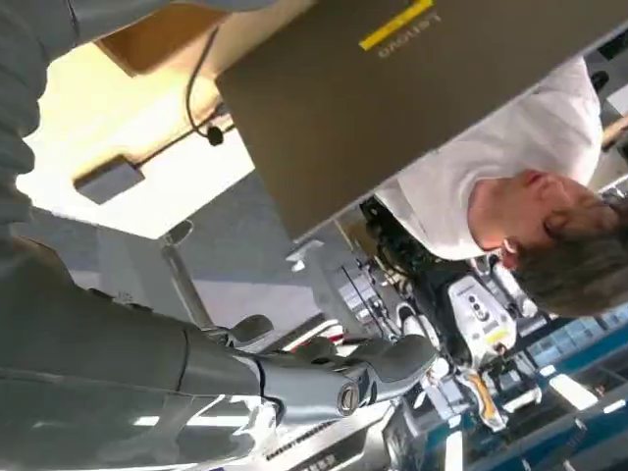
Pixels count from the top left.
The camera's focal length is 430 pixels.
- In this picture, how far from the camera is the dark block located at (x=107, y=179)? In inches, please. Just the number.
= 20.3
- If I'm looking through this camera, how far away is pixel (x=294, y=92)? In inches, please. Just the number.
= 16.1
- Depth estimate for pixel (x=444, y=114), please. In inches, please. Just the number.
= 12.9
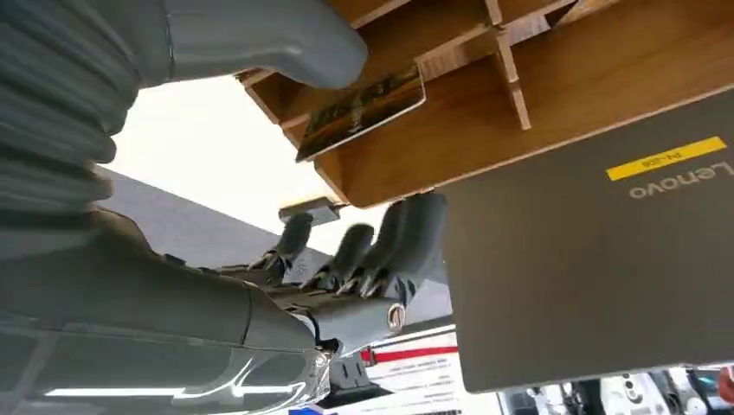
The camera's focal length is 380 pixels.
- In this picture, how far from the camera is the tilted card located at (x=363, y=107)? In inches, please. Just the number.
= 5.9
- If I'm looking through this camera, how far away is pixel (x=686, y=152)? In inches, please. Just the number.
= 10.8
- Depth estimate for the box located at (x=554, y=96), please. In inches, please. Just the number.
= 7.0
